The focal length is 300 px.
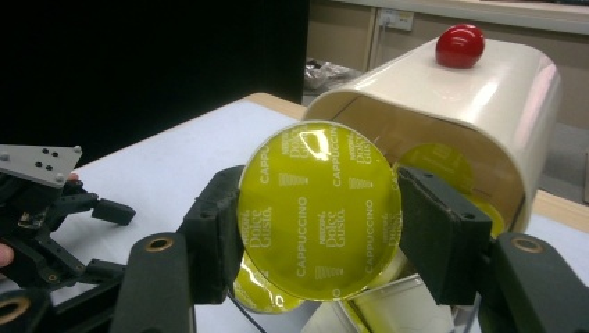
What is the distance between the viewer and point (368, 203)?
8.8 cm

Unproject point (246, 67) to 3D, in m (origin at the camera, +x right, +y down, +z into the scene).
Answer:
(-0.202, -0.422, 1.285)

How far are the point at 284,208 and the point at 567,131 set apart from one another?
8.247ft

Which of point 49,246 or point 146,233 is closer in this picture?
point 49,246

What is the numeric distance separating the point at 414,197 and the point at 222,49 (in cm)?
119.3

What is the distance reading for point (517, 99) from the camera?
0.152 m

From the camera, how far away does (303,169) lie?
88 millimetres

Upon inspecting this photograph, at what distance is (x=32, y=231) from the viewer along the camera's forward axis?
252 mm

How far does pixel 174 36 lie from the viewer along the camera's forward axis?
978 millimetres

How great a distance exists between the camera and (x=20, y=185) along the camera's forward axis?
0.770 feet

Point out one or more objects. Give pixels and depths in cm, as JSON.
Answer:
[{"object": "cream container", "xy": [445, 104], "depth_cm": 13.9}, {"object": "yellow-green capsule", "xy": [320, 208], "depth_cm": 8.7}]

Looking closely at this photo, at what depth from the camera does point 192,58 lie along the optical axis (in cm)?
106.0

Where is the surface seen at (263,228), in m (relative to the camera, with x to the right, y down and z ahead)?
(-0.009, 0.018, 0.087)

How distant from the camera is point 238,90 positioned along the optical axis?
129.7cm

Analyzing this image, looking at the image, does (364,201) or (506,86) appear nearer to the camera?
(364,201)

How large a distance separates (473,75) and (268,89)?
1.347 meters

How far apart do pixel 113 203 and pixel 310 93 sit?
1.883m

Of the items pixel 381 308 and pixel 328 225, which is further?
pixel 381 308
